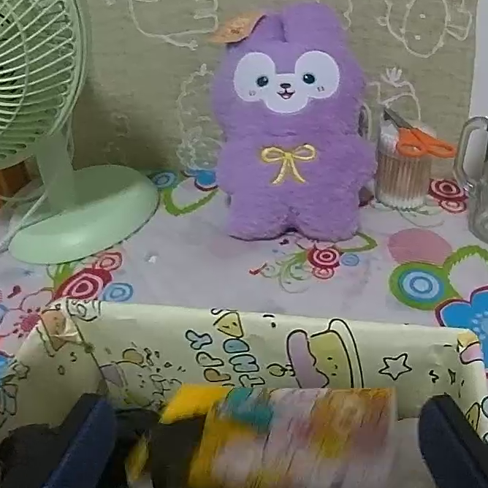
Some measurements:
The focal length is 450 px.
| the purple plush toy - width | 0.121 m |
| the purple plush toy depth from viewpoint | 0.355 m |
